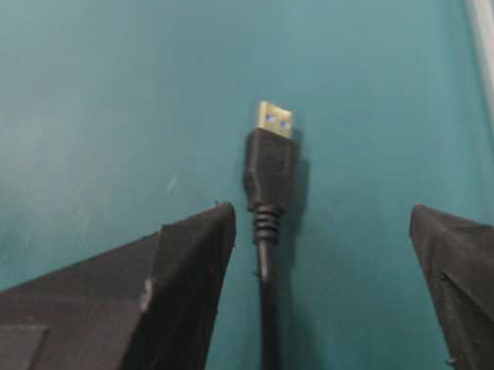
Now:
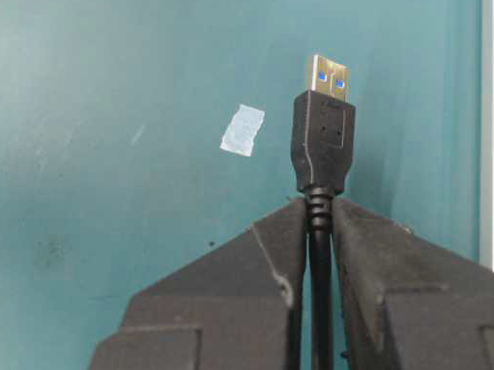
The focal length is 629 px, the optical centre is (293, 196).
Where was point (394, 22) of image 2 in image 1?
[398, 52]
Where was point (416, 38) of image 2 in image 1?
[420, 62]
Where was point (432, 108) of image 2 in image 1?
[448, 121]
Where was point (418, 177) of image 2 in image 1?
[446, 183]
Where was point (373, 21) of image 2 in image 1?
[378, 54]
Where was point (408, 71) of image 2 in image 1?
[419, 92]
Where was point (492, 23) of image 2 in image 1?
[489, 37]
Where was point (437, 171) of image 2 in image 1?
[463, 175]
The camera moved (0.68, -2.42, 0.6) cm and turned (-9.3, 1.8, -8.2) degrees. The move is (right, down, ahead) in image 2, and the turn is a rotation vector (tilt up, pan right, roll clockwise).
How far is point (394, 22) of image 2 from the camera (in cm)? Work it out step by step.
Match in image 1: (398, 52)
Lens distortion: small
With the camera's turn undone = (398, 52) rotated by (9.3, -1.8, 8.2) degrees = (410, -43)
Disparity in y = -43 - 22 = -65 px
Pixels from centre = -43 - 196 = -239 px
Depth = (focal length · move down - pixels from centre · move ahead) / disparity = (629 · (-2.42) - (-239) · 0.6) / (-65) = (-1522.18 - (-143.4)) / (-65) = -1378.78 / (-65) = 21.2 cm
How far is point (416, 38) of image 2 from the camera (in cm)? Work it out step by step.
Match in image 1: (420, 62)
Lens distortion: small
With the camera's turn undone = (420, 62) rotated by (9.3, -1.8, 8.2) degrees = (431, -29)
Disparity in y = -29 - 38 = -67 px
Pixels from centre = -29 - 196 = -225 px
Depth = (focal length · move down - pixels from centre · move ahead) / disparity = (629 · (-2.42) - (-225) · 0.6) / (-67) = (-1522.18 - (-135)) / (-67) = -1387.18 / (-67) = 20.7 cm
